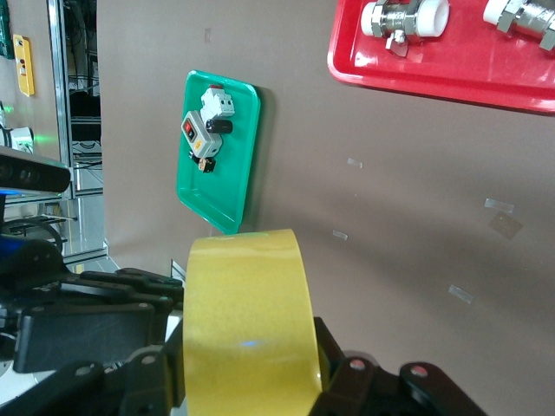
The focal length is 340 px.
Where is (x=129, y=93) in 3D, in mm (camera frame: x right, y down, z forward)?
(-498, -386, 1106)

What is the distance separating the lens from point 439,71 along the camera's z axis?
43.3 cm

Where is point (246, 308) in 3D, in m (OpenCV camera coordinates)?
(-0.013, 0.038, 0.130)

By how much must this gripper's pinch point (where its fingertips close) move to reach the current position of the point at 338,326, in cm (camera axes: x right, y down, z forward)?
(12.0, 15.7, 45.7)

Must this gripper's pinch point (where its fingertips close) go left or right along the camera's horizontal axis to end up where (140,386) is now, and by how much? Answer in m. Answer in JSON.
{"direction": "left", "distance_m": 0.031}

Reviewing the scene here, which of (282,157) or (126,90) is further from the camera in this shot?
(126,90)

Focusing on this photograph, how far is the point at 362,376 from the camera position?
0.11 meters

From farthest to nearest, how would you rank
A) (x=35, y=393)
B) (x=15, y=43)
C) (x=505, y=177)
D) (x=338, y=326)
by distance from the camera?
(x=15, y=43), (x=338, y=326), (x=505, y=177), (x=35, y=393)

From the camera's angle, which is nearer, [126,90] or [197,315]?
[197,315]

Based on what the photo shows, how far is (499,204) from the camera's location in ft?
1.35

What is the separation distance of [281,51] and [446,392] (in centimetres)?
62.9

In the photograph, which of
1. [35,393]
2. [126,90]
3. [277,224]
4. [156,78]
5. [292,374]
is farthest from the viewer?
[126,90]

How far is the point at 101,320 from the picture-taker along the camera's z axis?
0.632 feet

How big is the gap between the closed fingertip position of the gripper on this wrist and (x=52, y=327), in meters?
0.12

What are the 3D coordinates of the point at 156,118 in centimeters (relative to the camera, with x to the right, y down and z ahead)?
(-36.7, -27.2, 99.6)

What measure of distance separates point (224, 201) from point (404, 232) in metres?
0.45

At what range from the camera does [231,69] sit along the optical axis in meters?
0.72

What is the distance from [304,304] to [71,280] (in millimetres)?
185

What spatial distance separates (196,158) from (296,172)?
0.29 m

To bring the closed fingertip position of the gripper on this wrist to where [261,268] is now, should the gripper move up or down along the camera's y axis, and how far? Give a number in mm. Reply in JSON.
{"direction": "up", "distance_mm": 35}

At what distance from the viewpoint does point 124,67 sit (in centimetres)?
110.3

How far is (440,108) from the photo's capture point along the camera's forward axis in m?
0.44

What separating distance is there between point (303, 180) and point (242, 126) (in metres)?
0.20

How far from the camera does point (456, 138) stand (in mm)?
434

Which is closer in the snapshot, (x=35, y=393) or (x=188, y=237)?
(x=35, y=393)

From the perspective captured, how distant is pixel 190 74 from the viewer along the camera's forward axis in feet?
2.56

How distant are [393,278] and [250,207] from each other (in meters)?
0.35
